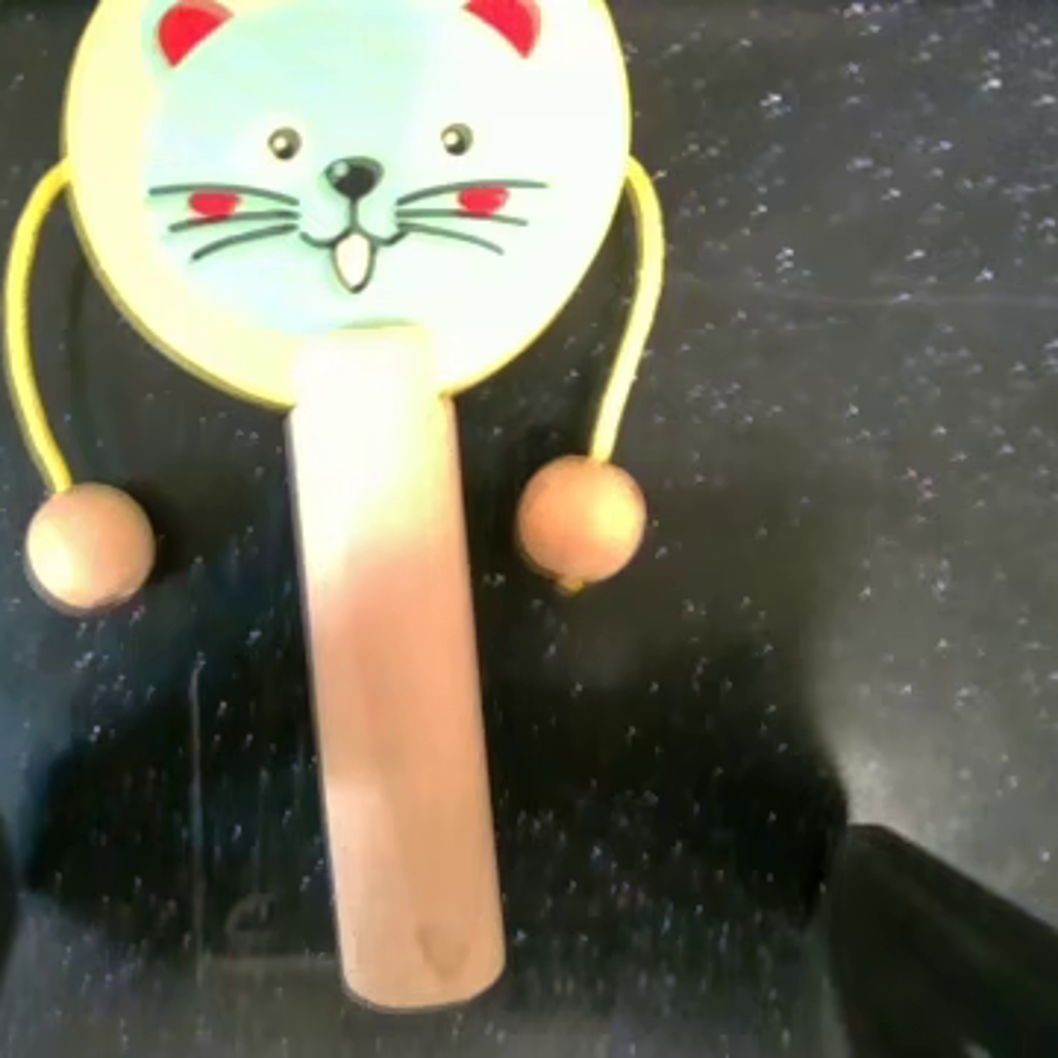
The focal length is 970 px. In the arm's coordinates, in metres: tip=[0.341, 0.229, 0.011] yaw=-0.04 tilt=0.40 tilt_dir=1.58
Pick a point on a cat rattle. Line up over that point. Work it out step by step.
Cat rattle: pixel (365, 442)
Where the gripper would land: (421, 833)
Error right in the picture ≈ -0.006 m
Error up in the picture ≈ 0.040 m
Picture right, in the arm's axes = (cos(yaw), sin(yaw)) = (cos(-0.04), sin(-0.04)) = (0.999, -0.040)
Picture up, in the arm's axes = (-sin(yaw), cos(yaw)) = (0.040, 0.999)
Move = error right * picture right + error up * picture up = -0.006 * (0.999, -0.040) + 0.040 * (0.040, 0.999) = (-0.004, 0.040) m
Goal = tip + move = (0.341, 0.229) + (-0.004, 0.040) = (0.337, 0.269) m
Length of the move = sqrt((-0.004)^2 + 0.040^2) = 0.040 m
Lined up before the move (within 0.02 m)? 0.040 >= 0.02, so no
